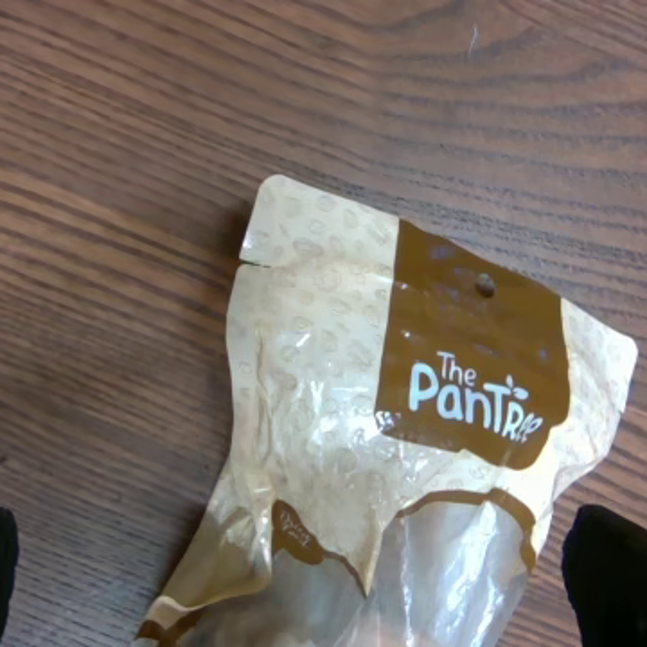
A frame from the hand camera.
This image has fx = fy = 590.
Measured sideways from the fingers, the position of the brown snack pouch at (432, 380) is 41 millimetres right.
